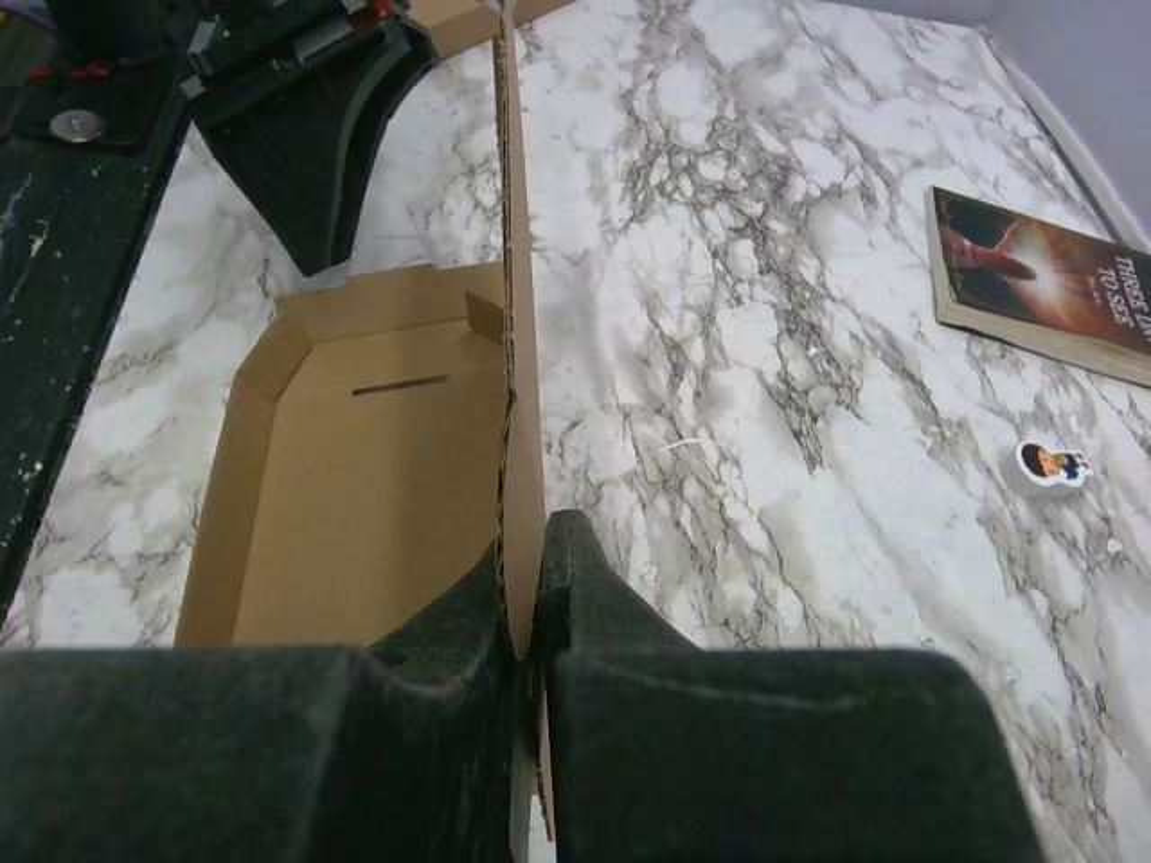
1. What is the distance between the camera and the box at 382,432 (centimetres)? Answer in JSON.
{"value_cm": 33.6}
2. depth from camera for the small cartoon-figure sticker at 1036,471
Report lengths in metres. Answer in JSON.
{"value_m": 0.407}
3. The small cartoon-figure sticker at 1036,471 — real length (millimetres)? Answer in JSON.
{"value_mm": 53}
